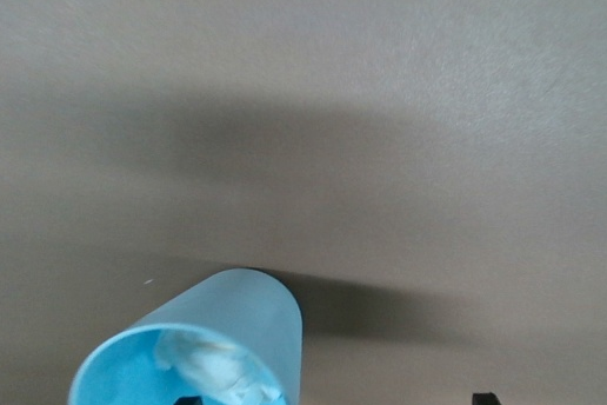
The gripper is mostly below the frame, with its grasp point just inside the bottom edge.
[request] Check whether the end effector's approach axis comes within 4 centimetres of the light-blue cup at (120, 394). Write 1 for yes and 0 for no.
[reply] 0
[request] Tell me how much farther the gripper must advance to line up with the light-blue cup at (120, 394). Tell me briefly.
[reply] Something like 1.1 centimetres.
